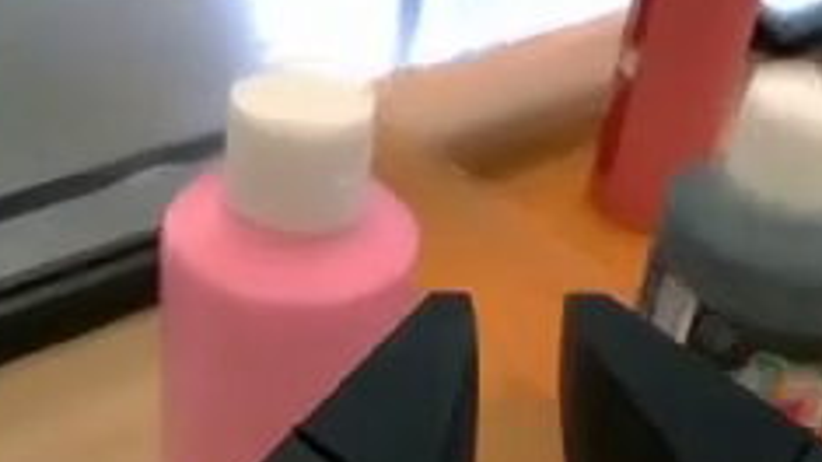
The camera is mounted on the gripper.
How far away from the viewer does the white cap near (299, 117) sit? 20.0 centimetres.
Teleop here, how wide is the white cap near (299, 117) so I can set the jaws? 2.6 centimetres.
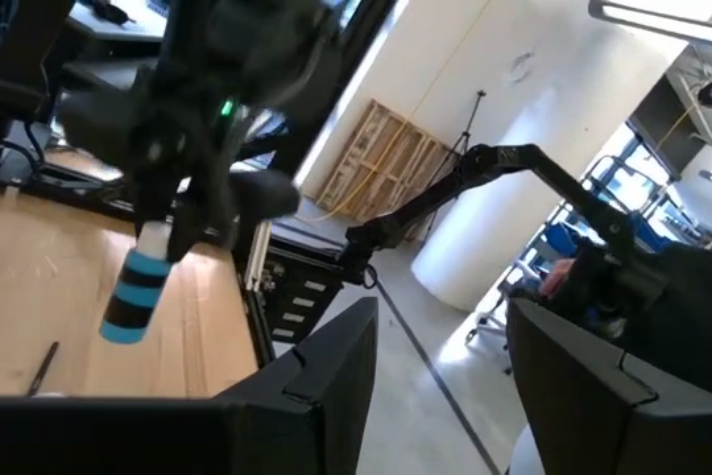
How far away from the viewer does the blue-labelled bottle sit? 33.7 centimetres.
